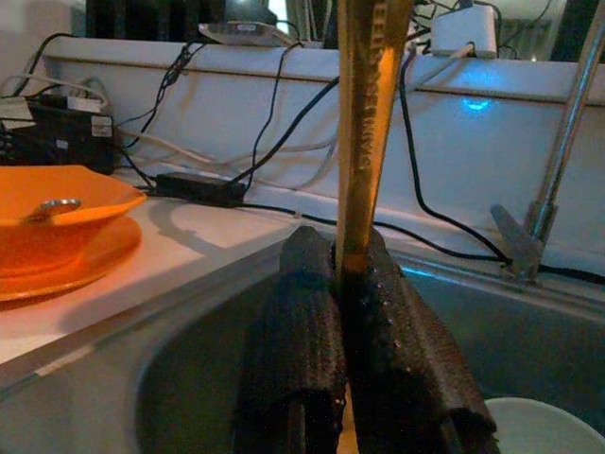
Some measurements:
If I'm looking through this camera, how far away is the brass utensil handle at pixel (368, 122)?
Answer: 59 millimetres
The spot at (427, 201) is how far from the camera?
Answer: 512 millimetres
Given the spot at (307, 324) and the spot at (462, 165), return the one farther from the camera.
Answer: The spot at (462, 165)
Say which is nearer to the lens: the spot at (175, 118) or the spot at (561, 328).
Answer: The spot at (561, 328)
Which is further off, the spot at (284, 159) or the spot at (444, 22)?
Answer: The spot at (284, 159)
